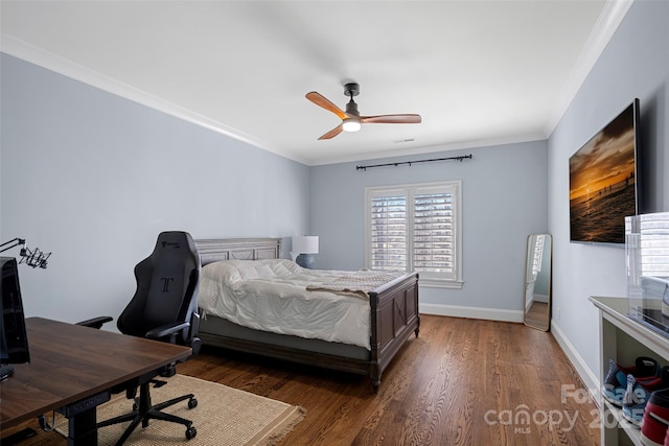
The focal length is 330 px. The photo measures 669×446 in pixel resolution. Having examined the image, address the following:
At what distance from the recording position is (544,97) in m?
3.34

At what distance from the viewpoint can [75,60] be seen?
2.62 meters

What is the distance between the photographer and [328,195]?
19.6 feet

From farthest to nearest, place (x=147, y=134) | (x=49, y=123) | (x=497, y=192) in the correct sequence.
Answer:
(x=497, y=192) → (x=147, y=134) → (x=49, y=123)

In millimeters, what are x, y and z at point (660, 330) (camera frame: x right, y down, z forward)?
(941, 311, 942)

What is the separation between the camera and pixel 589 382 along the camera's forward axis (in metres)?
2.60

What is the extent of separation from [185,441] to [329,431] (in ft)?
2.93

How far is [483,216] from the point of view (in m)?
4.82

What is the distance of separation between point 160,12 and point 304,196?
4.08 m

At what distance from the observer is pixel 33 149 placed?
2498 mm

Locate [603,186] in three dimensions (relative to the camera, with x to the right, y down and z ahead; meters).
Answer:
(1.81, -0.25, 2.19)

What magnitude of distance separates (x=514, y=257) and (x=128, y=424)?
186 inches

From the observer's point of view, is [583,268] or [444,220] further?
[444,220]

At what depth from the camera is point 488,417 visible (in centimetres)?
227

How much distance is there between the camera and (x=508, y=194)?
469cm

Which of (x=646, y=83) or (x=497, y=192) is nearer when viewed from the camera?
(x=646, y=83)

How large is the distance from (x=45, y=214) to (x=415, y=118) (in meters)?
3.16

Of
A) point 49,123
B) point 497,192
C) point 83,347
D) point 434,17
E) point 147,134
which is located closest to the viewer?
point 83,347

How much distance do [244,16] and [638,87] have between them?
2339 mm

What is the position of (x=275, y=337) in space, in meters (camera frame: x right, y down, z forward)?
(-0.56, 1.09, 3.09)

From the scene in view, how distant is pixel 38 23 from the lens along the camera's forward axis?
2.17 m

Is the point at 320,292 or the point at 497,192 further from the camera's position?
the point at 497,192

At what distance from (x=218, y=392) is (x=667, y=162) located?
3.17m
